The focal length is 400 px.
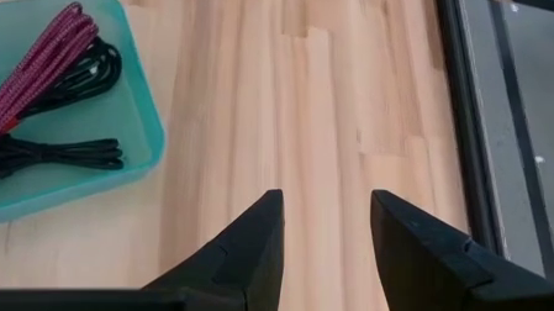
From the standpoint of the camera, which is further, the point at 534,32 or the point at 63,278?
the point at 534,32

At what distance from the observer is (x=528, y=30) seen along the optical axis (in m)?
1.694

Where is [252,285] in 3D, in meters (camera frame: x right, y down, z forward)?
(-0.004, 0.020, 0.062)

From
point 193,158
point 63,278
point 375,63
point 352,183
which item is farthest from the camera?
point 375,63

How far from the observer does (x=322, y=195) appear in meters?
0.341

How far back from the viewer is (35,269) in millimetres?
273

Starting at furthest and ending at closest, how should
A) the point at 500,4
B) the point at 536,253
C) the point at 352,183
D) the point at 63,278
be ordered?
the point at 500,4
the point at 536,253
the point at 352,183
the point at 63,278

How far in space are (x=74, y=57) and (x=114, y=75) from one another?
38mm

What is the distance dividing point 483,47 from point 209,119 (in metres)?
1.609

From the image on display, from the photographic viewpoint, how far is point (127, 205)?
0.298m

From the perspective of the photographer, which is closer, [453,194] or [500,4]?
[453,194]

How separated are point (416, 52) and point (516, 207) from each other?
1275 mm

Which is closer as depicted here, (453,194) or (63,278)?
(63,278)

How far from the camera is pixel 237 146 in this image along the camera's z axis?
1.088 feet

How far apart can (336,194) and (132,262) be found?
0.167 metres

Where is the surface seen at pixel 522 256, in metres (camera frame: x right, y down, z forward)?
(0.863, 0.353, 1.370)

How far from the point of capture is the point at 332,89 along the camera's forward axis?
0.370 meters

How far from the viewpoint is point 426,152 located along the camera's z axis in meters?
0.379

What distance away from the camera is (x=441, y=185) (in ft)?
1.228

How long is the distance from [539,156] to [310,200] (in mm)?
1544

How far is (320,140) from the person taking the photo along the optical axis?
0.353m

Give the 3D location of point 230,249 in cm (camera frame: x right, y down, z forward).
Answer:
(-0.8, 1.6, 7.1)

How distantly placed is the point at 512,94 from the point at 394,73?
144.9 centimetres
